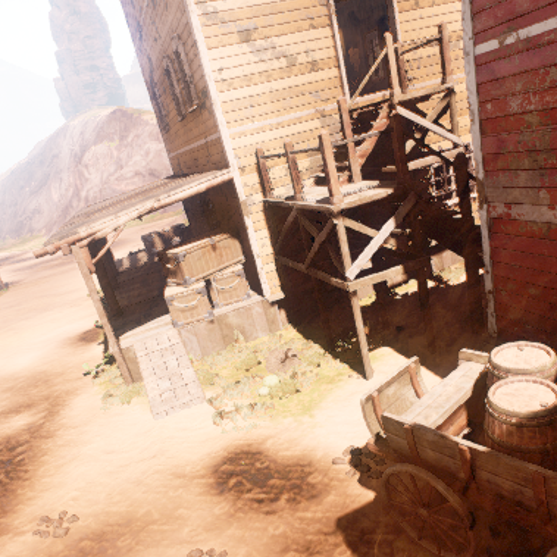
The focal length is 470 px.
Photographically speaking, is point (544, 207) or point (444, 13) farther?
point (444, 13)

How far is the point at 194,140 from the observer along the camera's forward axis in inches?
554

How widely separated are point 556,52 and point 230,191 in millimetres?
8054

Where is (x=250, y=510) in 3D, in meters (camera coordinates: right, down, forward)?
(-0.39, 3.25, 6.30)

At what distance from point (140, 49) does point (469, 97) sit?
1510cm

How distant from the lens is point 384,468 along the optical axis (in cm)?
643

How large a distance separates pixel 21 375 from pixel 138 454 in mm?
7480

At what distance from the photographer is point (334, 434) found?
749cm

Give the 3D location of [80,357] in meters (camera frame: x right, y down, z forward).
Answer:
(-5.92, 2.43, 14.02)

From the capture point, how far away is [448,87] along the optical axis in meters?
10.5

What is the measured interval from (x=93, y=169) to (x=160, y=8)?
4981cm

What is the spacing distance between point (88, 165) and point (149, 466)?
57.5 m

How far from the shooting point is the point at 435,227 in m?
9.97

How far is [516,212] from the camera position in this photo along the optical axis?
6137 mm

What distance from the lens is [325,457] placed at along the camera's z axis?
6.98m

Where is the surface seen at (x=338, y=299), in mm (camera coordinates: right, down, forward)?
(1656, 614, 12823)

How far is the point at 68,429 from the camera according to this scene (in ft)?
32.5

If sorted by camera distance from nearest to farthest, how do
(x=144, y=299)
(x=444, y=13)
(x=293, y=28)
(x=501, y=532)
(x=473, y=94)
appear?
(x=501, y=532) < (x=473, y=94) < (x=293, y=28) < (x=444, y=13) < (x=144, y=299)

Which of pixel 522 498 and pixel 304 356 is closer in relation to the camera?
pixel 522 498

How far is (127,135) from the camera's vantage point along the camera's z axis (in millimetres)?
59545

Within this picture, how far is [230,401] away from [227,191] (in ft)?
18.2

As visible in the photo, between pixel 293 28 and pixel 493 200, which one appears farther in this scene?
pixel 293 28

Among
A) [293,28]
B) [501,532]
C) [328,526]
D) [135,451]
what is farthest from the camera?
[293,28]
